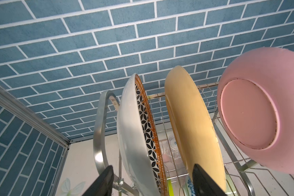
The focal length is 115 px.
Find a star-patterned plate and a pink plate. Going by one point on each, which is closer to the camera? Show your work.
Star-patterned plate: pixel (133, 133), depth ≈ 11.6 cm
Pink plate: pixel (269, 115), depth ≈ 16.6 cm
Depths: 11.6 < 16.6
Closer to the camera: star-patterned plate
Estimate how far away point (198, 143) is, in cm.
11.2
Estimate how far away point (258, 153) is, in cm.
19.4
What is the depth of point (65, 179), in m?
0.51
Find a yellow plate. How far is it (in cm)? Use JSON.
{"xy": [190, 123], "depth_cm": 11.7}
